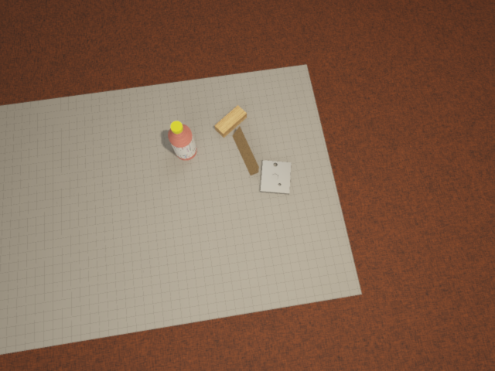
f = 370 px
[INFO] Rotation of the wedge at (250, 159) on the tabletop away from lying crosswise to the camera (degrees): 67
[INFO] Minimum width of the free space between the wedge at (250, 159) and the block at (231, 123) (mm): 13
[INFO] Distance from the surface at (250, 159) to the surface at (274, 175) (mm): 82
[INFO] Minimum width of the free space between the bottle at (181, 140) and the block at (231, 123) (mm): 75
